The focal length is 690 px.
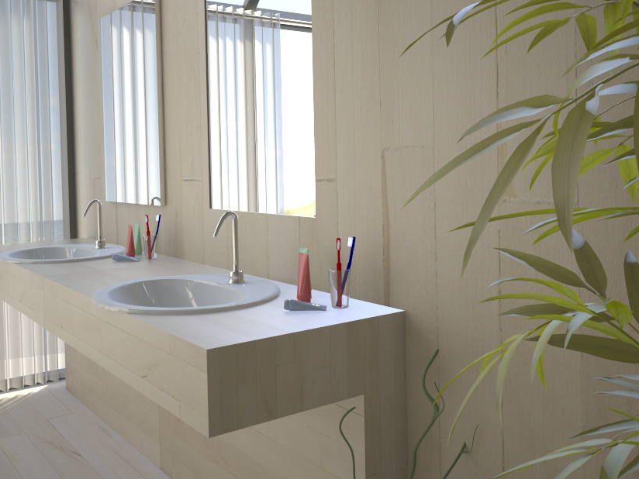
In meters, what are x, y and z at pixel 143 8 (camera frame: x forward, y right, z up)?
(2.78, -0.73, 0.95)

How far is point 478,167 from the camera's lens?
1456 mm

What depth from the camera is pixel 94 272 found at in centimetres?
241

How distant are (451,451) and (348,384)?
10.9 inches

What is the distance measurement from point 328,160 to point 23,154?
2212 mm

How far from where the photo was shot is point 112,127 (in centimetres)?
315

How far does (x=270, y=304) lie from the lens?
179 centimetres

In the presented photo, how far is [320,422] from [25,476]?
1451mm

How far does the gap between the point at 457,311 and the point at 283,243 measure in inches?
28.0

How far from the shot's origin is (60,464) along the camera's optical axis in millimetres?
2726

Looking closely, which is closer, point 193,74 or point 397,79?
point 397,79

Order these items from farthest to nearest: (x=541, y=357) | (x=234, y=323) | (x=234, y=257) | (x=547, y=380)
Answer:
(x=234, y=257) > (x=234, y=323) > (x=547, y=380) > (x=541, y=357)

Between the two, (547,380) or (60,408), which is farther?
(60,408)

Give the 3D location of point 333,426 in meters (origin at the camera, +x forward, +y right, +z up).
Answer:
(1.73, 0.03, -0.46)

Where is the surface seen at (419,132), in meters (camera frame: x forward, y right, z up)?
(1.59, 0.23, 0.25)

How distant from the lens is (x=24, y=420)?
3.20m

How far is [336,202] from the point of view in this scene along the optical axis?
73.5 inches

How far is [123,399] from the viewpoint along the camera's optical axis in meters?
2.93

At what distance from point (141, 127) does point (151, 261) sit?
0.61m

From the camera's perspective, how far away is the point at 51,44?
11.6ft

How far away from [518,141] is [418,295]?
459 mm

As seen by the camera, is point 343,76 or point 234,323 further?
point 343,76

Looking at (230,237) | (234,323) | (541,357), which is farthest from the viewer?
(230,237)
